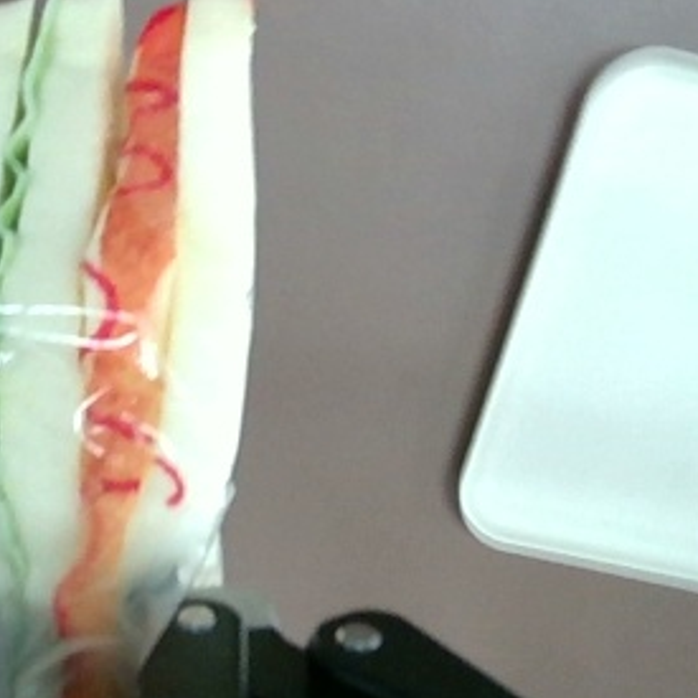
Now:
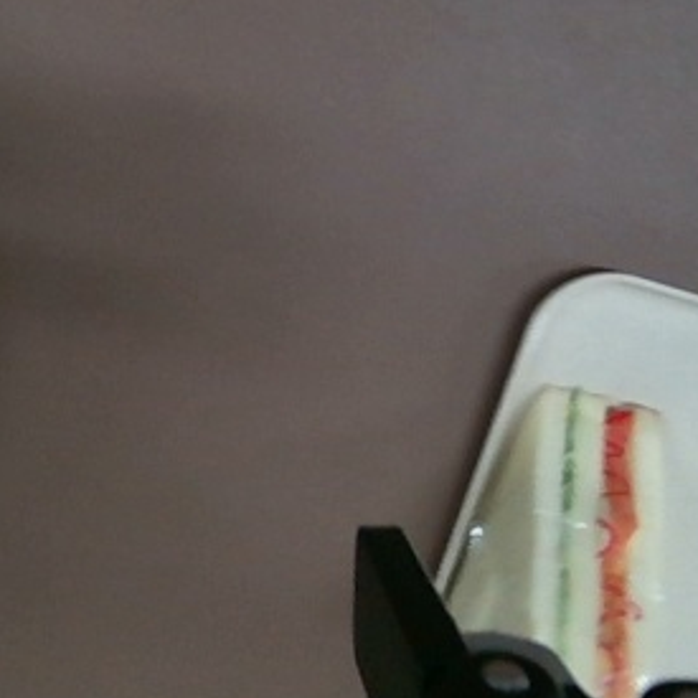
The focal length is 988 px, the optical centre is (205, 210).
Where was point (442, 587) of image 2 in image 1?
[513, 336]
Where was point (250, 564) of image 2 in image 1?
[348, 332]
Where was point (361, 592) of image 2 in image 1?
on the gripper
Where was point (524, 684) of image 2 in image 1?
on the gripper
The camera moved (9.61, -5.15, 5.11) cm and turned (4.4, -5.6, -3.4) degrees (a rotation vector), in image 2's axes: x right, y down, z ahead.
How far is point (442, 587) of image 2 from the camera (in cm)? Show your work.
Match in image 1: (513, 336)
Lens distortion: small
With the camera's turn undone = (513, 336) rotated by (-4.4, 5.6, 3.4) degrees = (617, 442)
Disparity in x = 617 - 442 = 175 px
Pixels from centre = 617 - 205 = 412 px
Depth = (focal length × move right - pixels from centre × move ahead) / disparity = (988 × 9.61 - 412 × 5.11) / 175 = (9494.68 - 2105.32) / 175 = 7389.36 / 175 = 42.2 cm
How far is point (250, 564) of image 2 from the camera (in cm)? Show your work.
Match in image 1: (348, 332)
Lens distortion: small
With the camera's turn undone = (348, 332) rotated by (-4.4, 5.6, 3.4) degrees = (441, 425)
Disparity in x = 441 - 250 = 191 px
Pixels from centre = 441 - 205 = 236 px
Depth = (focal length × move right - pixels from centre × move ahead) / disparity = (988 × 9.61 - 236 × 5.11) / 191 = (9494.68 - 1205.96) / 191 = 8288.72 / 191 = 43.4 cm
